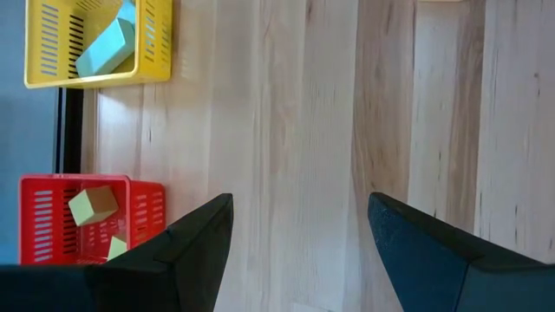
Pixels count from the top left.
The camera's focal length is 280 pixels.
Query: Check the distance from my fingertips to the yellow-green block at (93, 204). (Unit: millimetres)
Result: The yellow-green block at (93, 204) sits 273mm from the gripper's fingertips.
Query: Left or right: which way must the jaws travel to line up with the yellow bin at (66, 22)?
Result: With the gripper as reference, the yellow bin at (66, 22) sits to the left.
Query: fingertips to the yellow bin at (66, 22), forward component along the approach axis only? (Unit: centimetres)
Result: The axial distance from the jaws to the yellow bin at (66, 22) is 25.1cm.
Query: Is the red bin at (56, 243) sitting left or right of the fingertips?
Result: The red bin at (56, 243) lies to the gripper's left.
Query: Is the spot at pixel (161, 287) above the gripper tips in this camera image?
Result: No.
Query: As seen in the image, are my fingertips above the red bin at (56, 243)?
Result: Yes.
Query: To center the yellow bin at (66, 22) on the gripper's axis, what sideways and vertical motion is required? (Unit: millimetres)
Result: Aligning the claw with the yellow bin at (66, 22) in gripper coordinates takes 252mm to the left and 93mm up.
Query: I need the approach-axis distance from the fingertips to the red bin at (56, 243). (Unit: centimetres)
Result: Looking down the gripper's axis, the fingertips are behind the red bin at (56, 243) by 16.4cm.
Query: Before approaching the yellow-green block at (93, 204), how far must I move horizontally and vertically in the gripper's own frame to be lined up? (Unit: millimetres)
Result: Aligning the claw with the yellow-green block at (93, 204) in the gripper's own frame takes 204mm to the left and 89mm down.
